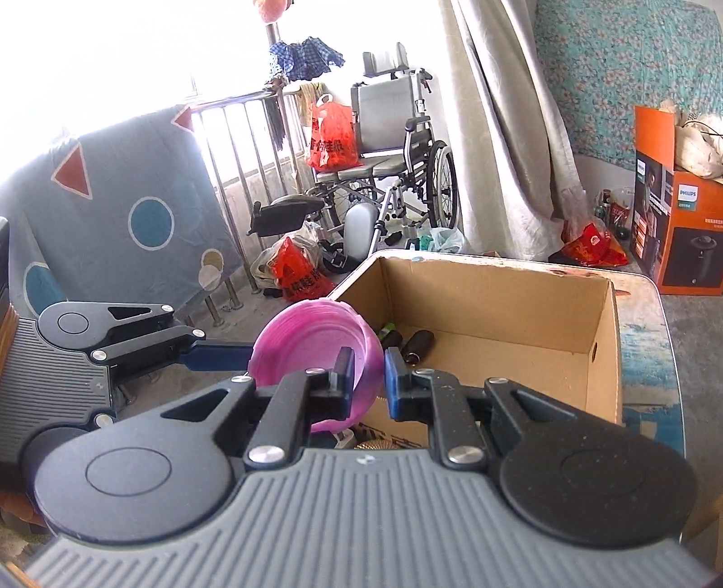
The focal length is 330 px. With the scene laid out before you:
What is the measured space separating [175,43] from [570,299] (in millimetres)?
2019

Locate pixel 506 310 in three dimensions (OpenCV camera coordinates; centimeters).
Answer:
(18.1, 4.5, 41.0)

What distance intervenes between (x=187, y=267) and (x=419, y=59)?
1669 millimetres

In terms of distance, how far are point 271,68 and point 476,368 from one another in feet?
5.58

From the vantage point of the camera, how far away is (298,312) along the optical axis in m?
0.17

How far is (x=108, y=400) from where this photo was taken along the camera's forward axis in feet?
0.34

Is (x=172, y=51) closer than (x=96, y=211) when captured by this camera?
No

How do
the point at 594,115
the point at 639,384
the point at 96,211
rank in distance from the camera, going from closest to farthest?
the point at 639,384 < the point at 96,211 < the point at 594,115

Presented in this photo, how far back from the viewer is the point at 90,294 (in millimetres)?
954

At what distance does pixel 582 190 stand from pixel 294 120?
1663mm

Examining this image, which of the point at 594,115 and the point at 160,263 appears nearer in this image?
the point at 160,263

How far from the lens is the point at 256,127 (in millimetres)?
1712

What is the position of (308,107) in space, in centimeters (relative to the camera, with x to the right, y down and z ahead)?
(-36.9, -108.5, 197.8)

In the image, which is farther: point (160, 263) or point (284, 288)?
point (284, 288)

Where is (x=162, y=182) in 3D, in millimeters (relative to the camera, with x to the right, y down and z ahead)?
(-861, -395, 1212)

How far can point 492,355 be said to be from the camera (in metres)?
0.42

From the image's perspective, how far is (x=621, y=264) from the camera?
49.88 inches

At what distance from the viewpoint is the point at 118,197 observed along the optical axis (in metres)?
1.03

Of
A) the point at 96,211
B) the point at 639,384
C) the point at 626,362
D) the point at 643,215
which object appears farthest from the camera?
the point at 643,215

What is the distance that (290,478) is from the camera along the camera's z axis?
0.05 m

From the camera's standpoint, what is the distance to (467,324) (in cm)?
45.4

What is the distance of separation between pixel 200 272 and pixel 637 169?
212.6 centimetres

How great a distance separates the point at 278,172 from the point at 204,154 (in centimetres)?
53.7
